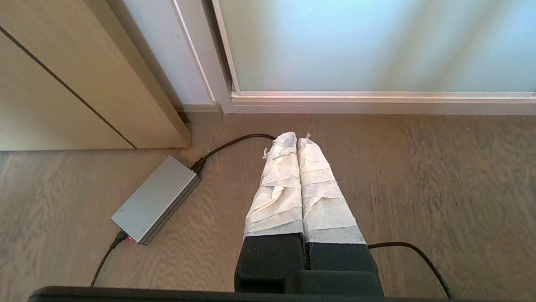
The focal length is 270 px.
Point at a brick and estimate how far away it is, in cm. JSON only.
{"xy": [157, 199], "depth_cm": 69.9}
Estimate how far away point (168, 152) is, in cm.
81.7
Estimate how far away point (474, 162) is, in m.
0.76
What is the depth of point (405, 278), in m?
0.65
